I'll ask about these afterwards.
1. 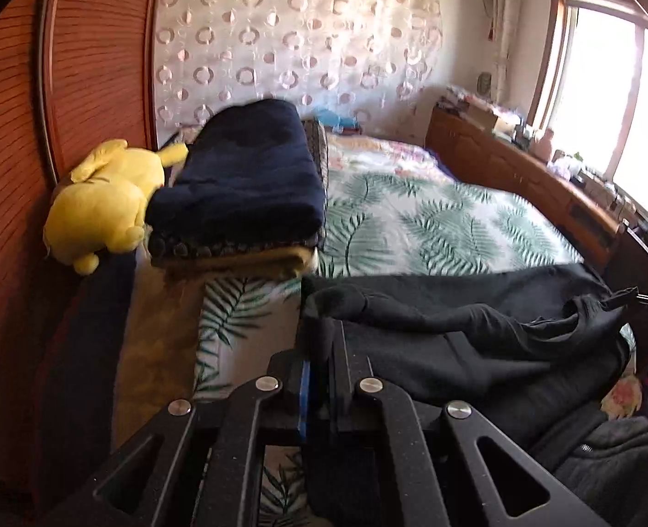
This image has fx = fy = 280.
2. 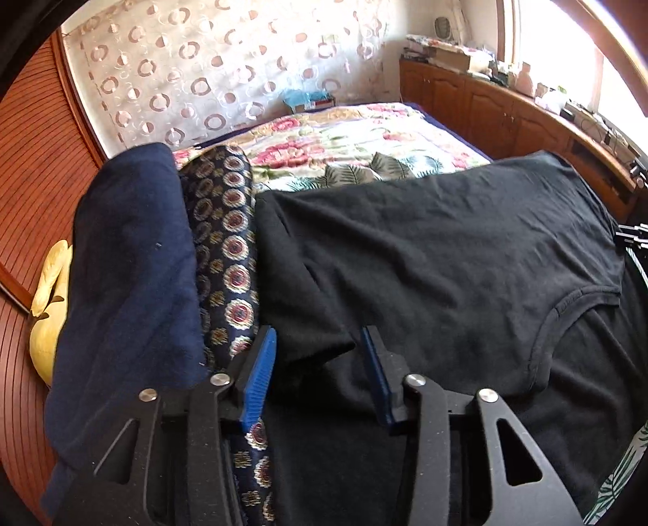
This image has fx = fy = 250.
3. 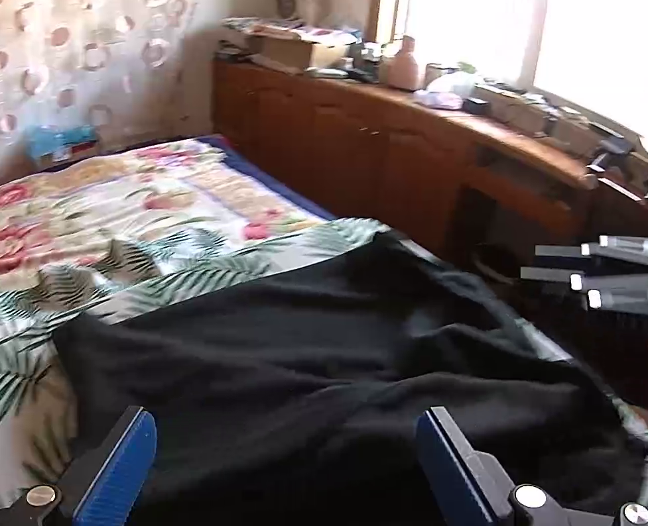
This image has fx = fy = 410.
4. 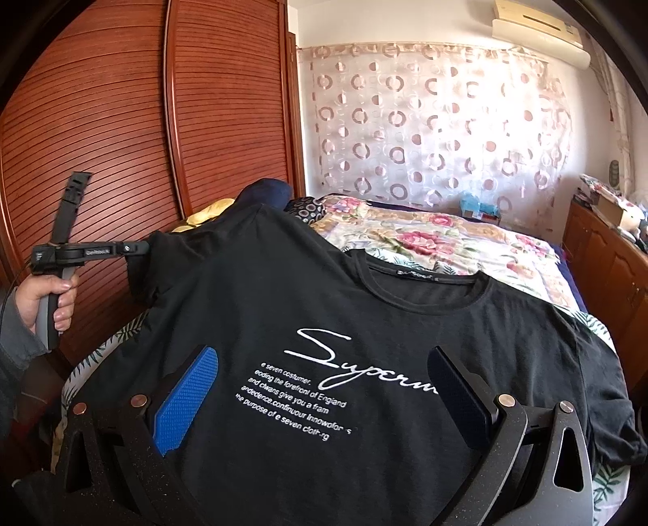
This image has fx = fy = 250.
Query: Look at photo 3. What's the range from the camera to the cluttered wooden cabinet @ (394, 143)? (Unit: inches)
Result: 54.6 inches.
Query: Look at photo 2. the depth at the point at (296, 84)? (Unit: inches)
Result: 55.2 inches.
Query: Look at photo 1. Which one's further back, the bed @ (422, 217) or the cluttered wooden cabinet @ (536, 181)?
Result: The cluttered wooden cabinet.
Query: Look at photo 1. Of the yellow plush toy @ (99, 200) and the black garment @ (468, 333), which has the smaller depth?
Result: The black garment.
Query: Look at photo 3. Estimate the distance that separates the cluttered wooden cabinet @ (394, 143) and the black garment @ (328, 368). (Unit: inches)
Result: 49.2 inches.
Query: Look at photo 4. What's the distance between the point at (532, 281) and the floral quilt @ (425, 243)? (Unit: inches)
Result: 20.2 inches.
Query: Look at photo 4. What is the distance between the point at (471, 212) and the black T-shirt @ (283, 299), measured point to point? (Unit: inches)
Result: 66.8 inches.
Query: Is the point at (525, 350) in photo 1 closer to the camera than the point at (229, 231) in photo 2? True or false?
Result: False.
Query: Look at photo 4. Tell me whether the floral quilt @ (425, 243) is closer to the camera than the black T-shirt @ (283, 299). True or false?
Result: False.
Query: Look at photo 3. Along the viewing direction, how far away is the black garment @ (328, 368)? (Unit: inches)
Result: 10.2 inches.
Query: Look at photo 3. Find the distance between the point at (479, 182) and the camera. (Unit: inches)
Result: 48.0 inches.
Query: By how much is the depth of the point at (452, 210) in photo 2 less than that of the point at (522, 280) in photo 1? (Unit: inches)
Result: 2.1 inches.
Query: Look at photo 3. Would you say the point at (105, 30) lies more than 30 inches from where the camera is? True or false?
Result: True.
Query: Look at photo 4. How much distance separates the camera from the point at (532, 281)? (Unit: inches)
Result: 30.2 inches.
